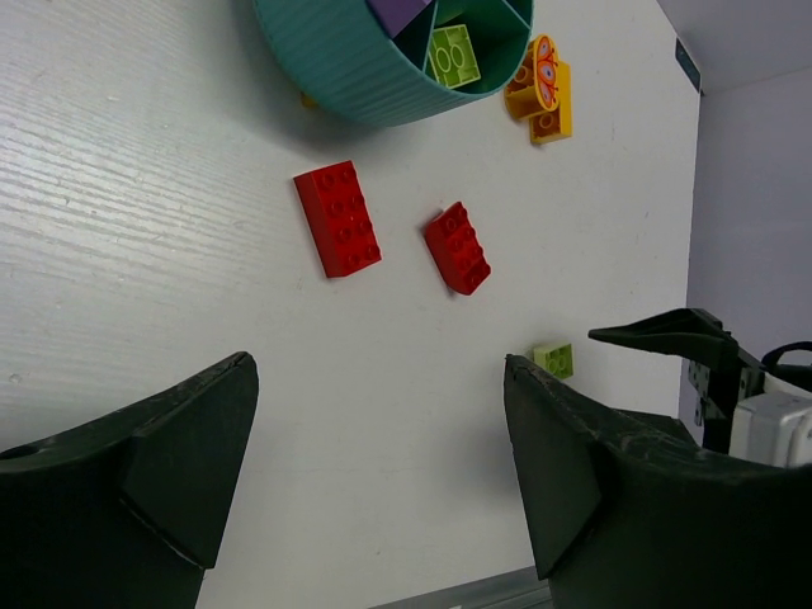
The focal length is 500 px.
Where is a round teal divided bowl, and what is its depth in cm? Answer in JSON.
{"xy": [373, 79], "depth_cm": 24.0}
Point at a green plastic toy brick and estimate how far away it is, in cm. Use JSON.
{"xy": [452, 57], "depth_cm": 27.8}
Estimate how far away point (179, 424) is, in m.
0.097
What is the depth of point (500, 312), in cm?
42.7
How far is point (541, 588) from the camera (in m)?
0.475
